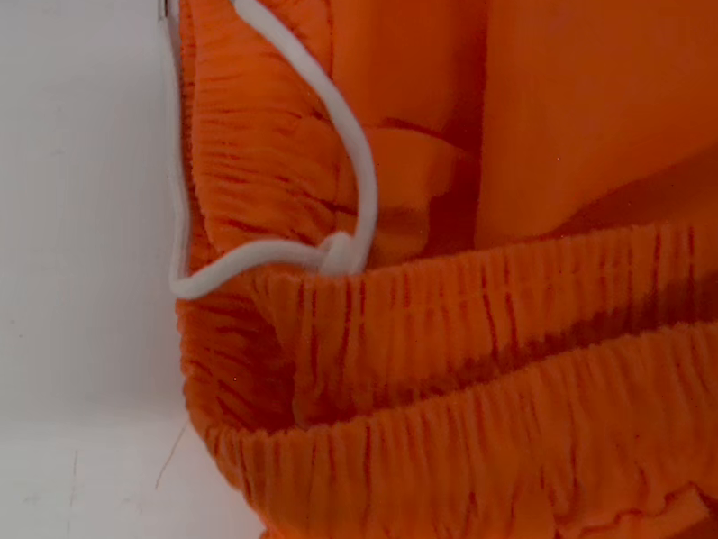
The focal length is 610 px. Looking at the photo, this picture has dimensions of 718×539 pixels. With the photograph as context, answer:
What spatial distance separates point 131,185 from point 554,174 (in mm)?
119

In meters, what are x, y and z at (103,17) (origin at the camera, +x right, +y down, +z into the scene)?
(-0.084, -0.077, 0.191)

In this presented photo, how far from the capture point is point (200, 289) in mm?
156

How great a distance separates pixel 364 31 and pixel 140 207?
80mm

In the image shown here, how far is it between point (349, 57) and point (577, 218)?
72mm

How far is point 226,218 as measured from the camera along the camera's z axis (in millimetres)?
166

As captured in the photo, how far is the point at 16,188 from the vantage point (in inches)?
6.85

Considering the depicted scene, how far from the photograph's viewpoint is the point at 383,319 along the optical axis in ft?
0.495

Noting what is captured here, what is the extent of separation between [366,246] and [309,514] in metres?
0.071

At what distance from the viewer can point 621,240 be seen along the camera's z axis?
0.537ft

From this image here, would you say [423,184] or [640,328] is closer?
[640,328]

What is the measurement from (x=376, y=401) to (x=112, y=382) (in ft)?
0.261

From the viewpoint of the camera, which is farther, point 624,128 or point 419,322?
point 624,128

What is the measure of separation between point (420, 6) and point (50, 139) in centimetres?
11.7

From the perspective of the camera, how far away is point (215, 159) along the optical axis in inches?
6.67

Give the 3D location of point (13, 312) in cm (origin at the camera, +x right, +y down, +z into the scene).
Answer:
(-10.5, 1.2, 16.6)

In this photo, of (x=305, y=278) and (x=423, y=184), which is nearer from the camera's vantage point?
(x=305, y=278)

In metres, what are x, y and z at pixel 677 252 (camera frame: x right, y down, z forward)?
(0.070, -0.002, 0.165)

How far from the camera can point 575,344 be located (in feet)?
0.516

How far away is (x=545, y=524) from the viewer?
14.5 centimetres

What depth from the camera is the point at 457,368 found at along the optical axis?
15.3 centimetres
